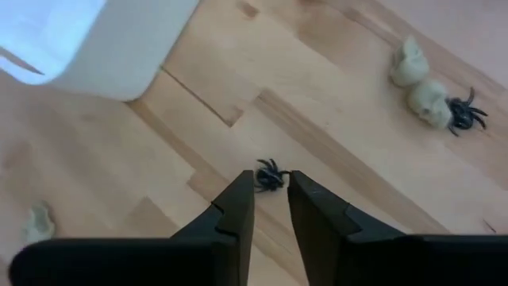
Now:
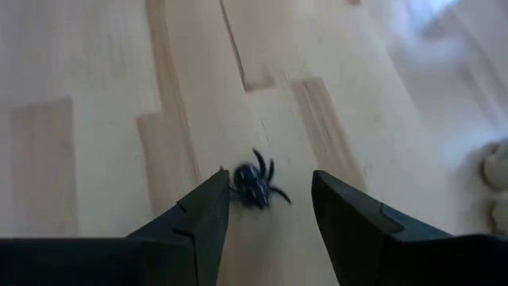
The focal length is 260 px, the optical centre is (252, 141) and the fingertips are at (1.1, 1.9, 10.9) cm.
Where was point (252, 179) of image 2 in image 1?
[267, 175]
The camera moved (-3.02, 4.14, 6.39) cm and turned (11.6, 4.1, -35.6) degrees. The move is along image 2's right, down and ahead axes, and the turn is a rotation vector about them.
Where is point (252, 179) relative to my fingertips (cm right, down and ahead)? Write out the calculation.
Match in image 1: (267, 175)
Lens distortion: small
Without the rotation = (267, 175) rotated by (-11.6, -4.1, 35.6) degrees = (210, 224)
Shift in y = 224 - 179 = 45 px
Pixels from centre = 224 - 141 = 83 px
Depth = (focal length * move down - pixels from centre * move ahead) / shift = (260 * 4.14 - 83 * 6.39) / 45 = (1076.4 - 530.37) / 45 = 546.03 / 45 = 12.1 cm
Right of the camera = (x - centre x) * depth / focal length = (252 - 252) * 12.1 / 260 = 0.0 cm
Down from the camera = (y - centre y) * depth / focal length = (179 - 141) * 12.1 / 260 = 1.8 cm
Offset = (right, down, depth) - fingertips = (0.0, 1.8, 12.1) - (1.1, 1.9, 10.9) = (-1.1, -0.1, 1.2) cm
Would closing now pinch that exact spot? maybe
